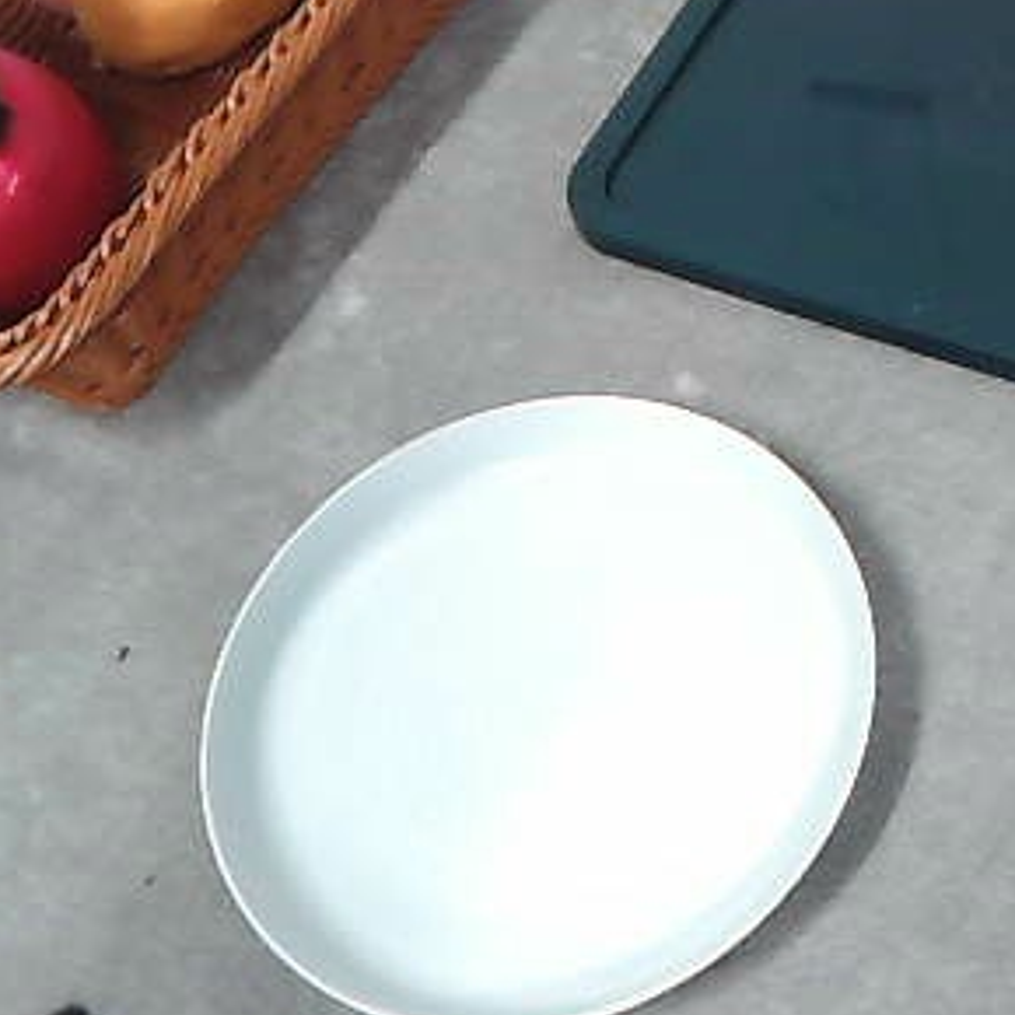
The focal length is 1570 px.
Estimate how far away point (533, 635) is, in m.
0.439
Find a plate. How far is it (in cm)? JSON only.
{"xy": [544, 705], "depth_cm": 42.9}
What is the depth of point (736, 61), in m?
0.516
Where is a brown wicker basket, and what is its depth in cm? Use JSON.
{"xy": [222, 138], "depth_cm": 48.1}
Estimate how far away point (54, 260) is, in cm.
51.6
